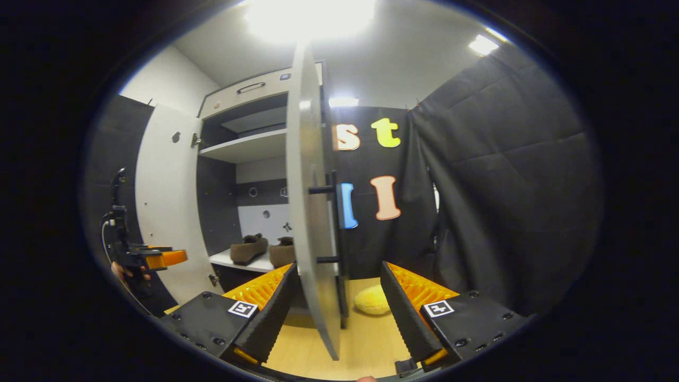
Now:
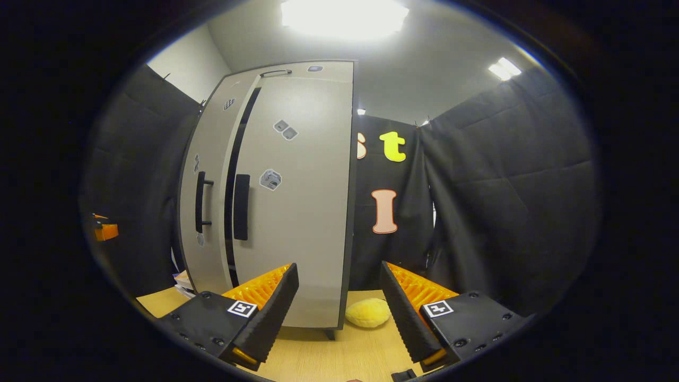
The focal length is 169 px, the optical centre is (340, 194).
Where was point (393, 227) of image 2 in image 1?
[397, 212]
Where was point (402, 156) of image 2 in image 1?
[396, 141]
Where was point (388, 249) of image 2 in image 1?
[394, 233]
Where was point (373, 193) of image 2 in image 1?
[372, 181]
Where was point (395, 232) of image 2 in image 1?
[399, 216]
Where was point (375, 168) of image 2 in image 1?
[371, 156]
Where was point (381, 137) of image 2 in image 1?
[372, 125]
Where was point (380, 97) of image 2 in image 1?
[367, 86]
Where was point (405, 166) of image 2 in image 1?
[400, 150]
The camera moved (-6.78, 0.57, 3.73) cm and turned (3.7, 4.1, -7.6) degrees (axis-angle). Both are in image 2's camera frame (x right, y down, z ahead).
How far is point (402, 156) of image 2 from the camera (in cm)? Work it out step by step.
In image 1: (396, 141)
Lens distortion: too large to triangulate
Depth by eye: about 110.4 cm
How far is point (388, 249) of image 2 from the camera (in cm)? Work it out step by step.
In image 1: (394, 233)
Lens distortion: too large to triangulate
Depth by eye: about 97.2 cm
